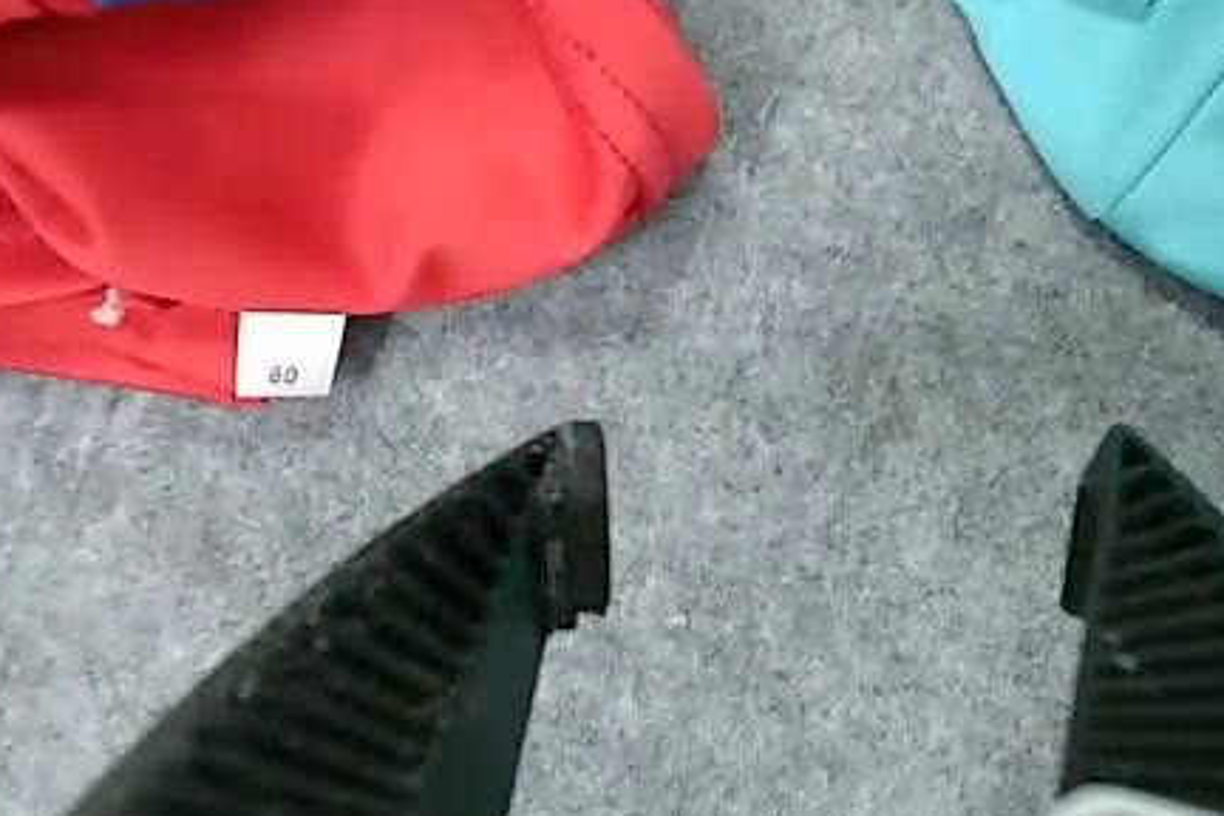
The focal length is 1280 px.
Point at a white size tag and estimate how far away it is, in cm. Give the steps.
Position in the image: (284, 355)
Opposite edges: (236, 355), (338, 355)
Apparent size = 338 - 236 = 102 px
Real size ~ 1.5 cm
Depth = focal length * real size / apparent size = 1280 * 1.5 / 102 = 18.8 cm
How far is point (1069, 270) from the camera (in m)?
0.22
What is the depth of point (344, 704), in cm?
9.1
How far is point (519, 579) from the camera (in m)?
0.11
